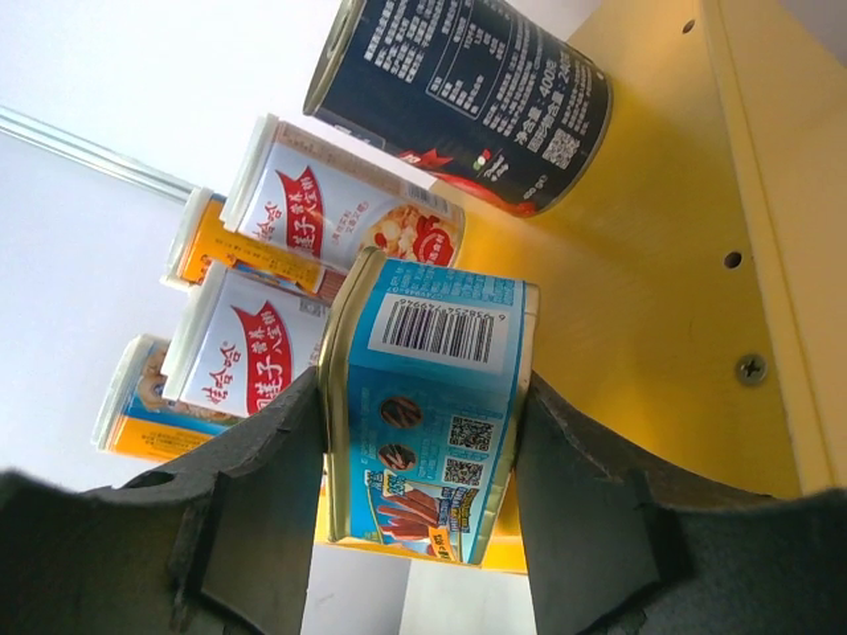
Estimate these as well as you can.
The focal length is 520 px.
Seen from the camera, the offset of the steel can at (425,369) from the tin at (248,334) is 7 cm to the right, 1 cm down and 10 cm back.
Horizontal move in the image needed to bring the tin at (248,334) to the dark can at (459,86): right.
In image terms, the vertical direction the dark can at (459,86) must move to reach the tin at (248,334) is down.
